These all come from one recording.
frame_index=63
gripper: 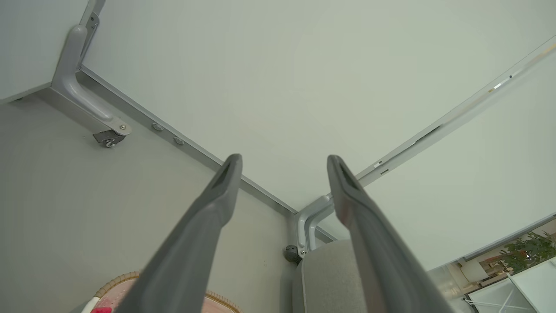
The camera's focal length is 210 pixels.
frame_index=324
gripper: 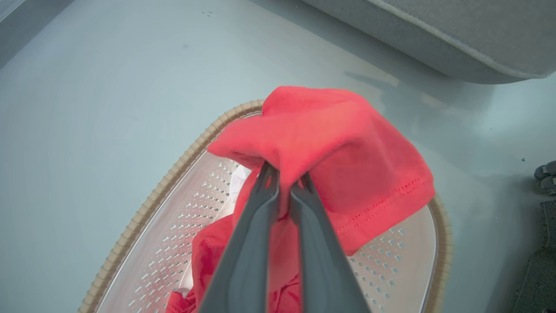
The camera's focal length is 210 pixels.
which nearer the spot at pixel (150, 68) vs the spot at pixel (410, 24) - the spot at pixel (410, 24)
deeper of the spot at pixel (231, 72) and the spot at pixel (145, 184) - the spot at pixel (231, 72)
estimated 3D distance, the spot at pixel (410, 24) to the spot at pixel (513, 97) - 29.4 cm
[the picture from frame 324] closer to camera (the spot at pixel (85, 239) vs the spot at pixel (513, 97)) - the spot at pixel (85, 239)
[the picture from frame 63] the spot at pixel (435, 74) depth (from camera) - 59.4 cm
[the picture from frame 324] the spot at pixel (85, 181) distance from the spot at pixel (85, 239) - 8.0 cm
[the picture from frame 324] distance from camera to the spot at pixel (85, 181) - 29.3 cm
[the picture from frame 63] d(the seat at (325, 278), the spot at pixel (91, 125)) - 73.4 cm
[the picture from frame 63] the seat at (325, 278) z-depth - 58.4 cm
